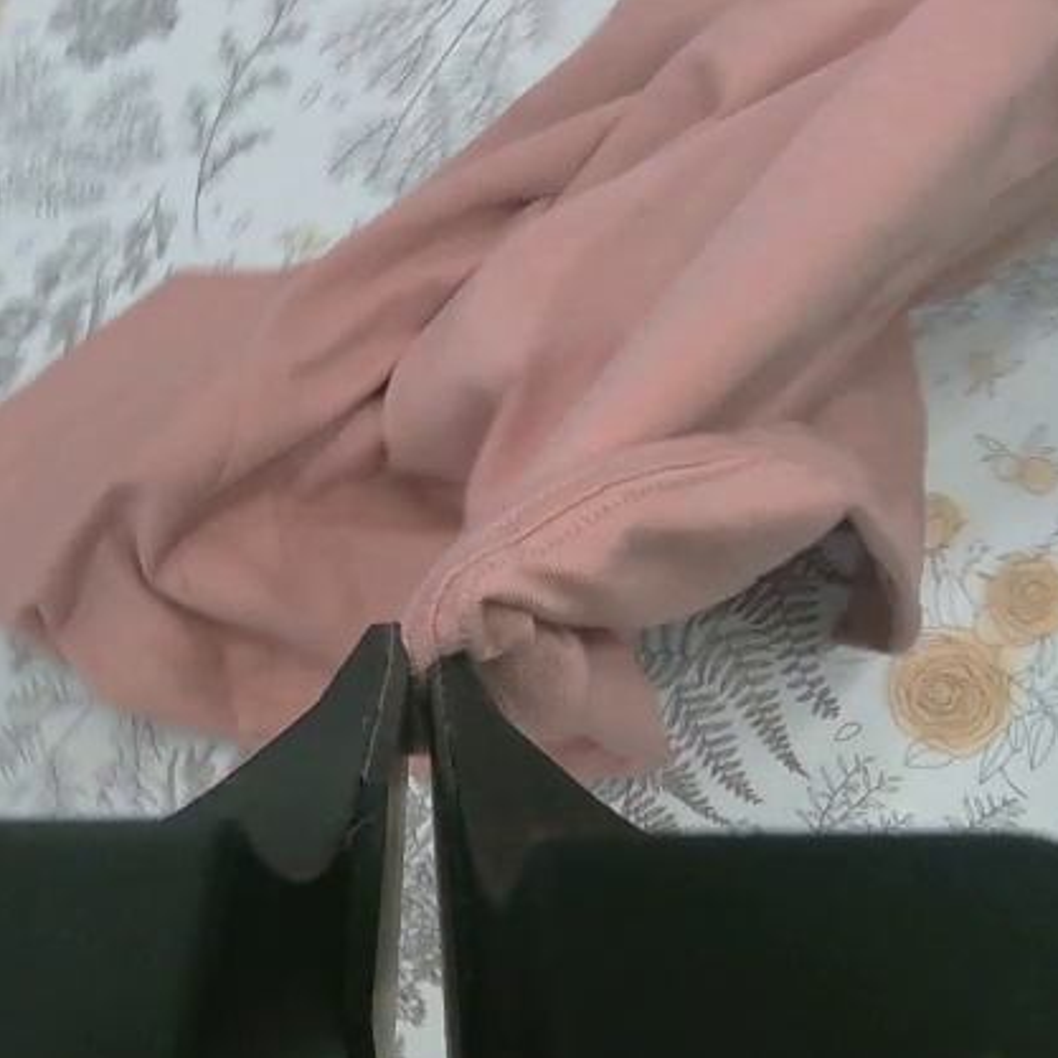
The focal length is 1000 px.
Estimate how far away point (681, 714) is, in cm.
33.5
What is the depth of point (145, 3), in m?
0.384
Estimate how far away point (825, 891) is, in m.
0.032
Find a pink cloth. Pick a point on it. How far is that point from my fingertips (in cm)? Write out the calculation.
Where the fingertips would meet: at (412, 652), depth ≈ 14.9 cm
Pink cloth: at (156, 503), depth ≈ 31.3 cm
Forward = object depth - fingertip depth = 31.3 - 14.9 = 16.4 cm
Right of the fingertips ≈ -8.2 cm
Down from the fingertips ≈ -2.7 cm
Total distance = sqrt(forward^2 + right^2 + down^2) = sqrt(16.4^2 + (-8.2)^2 + (-2.7)^2) = 18.5 cm
